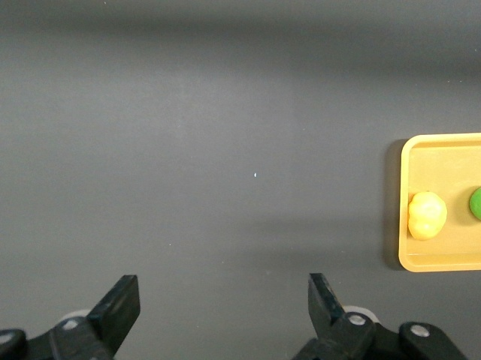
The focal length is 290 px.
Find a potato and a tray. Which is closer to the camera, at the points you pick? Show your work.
Potato: at (427, 214), depth ≈ 52.5 cm
Tray: at (444, 259), depth ≈ 57.9 cm
Depths: 52.5 < 57.9
Closer: potato
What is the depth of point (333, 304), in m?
0.12
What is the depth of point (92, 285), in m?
0.59
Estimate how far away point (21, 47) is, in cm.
53.7
